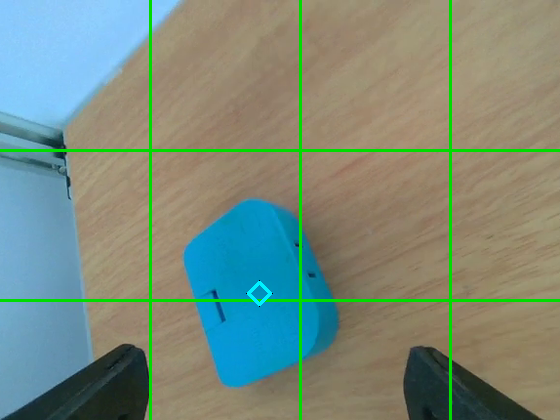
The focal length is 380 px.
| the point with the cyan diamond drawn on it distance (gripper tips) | 5 cm |
